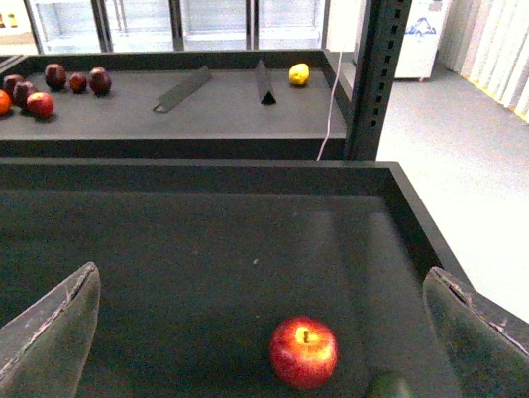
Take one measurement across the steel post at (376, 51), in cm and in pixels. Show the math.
Real size ≈ 6.2 cm
Opposite edges: (364, 48), (398, 56)
Apparent size = √((398 − 364)² + (56 − 48)²) = 35 px
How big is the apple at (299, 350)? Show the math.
Real size ≈ 8.1 cm
Opposite edges: (272, 335), (334, 370)
Apparent size = √((334 − 272)² + (370 − 335)²) = 71 px
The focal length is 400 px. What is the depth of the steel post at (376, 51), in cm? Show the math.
Depth = focal length × real size / apparent size = 400 × 6.2 / 35 = 70.9 cm
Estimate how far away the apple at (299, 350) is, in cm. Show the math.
Depth = focal length × real size / apparent size = 400 × 8.1 / 71 = 45.6 cm
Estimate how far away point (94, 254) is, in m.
0.695
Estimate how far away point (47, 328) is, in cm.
7.4
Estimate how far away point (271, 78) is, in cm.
145.5
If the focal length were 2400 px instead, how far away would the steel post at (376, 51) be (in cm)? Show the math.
Depth = focal length × real size / apparent size = 2400 × 6.2 / 35 = 425.1 cm
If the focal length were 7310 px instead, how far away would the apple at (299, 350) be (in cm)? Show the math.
Depth = focal length × real size / apparent size = 7310 × 8.1 / 71 = 834.0 cm
